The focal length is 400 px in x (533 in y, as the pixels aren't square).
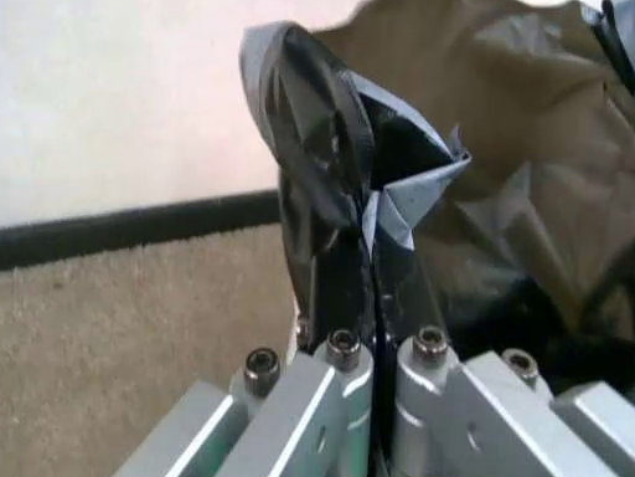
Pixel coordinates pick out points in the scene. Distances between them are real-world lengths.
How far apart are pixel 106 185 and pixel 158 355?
16.9 cm

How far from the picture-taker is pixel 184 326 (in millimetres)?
527

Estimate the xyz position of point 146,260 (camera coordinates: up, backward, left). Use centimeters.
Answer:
(-2.3, -55.9, 23.6)

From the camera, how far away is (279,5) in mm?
444

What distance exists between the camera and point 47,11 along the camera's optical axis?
0.360 metres

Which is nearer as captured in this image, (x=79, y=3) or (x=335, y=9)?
(x=79, y=3)

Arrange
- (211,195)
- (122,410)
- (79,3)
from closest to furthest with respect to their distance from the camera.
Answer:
1. (79,3)
2. (122,410)
3. (211,195)

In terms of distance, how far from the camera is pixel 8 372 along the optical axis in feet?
1.452

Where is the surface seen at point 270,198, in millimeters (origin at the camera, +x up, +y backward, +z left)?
(46, -617, 71)

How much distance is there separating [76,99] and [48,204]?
0.119 metres

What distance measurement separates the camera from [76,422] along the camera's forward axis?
1.430ft

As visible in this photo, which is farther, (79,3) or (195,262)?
(195,262)

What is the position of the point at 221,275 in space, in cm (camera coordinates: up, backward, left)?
(-4.0, -58.0, 13.8)

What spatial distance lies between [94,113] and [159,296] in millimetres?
192

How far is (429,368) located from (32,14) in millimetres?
421

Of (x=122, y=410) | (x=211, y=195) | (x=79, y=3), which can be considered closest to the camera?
(x=79, y=3)

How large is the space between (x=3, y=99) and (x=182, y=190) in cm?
20.7

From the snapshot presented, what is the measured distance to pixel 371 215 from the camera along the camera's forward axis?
0.122 metres

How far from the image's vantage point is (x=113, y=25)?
389mm

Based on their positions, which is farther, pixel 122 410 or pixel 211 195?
pixel 211 195

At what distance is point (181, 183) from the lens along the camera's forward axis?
0.539 meters

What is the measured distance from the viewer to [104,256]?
543 millimetres

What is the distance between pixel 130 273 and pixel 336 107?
0.500 m
